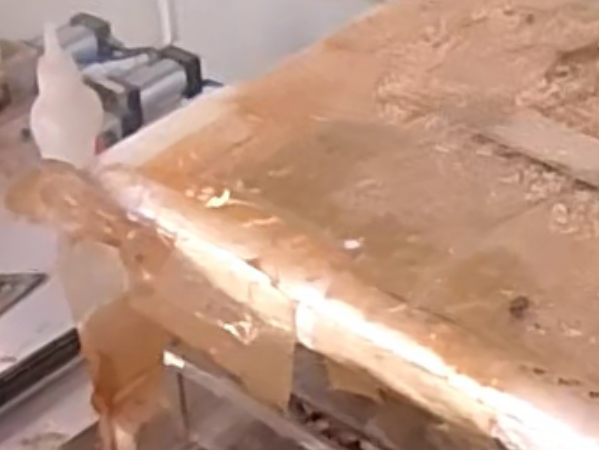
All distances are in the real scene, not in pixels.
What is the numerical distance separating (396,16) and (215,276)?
0.119m

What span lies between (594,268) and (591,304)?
0.041 ft

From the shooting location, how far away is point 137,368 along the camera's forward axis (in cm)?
30.4

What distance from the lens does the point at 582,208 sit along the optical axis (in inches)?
8.98

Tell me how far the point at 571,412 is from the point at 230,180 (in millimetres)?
97

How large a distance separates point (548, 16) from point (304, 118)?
0.287ft

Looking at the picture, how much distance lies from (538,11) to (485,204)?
0.095 metres

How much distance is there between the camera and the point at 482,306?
0.201m

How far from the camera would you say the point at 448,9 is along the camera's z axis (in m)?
0.306

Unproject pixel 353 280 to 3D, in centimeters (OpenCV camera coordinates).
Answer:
(1.1, 1.1, 21.2)

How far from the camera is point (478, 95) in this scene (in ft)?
0.880

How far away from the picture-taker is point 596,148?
0.243 metres

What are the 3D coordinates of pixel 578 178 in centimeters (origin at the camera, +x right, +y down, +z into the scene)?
(6.4, -1.1, 23.7)

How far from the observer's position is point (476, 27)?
296 mm

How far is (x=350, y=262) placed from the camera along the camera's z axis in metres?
0.216

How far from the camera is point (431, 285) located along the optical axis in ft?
0.678

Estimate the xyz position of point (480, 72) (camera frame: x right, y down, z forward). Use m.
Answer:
(0.048, -0.040, 0.277)
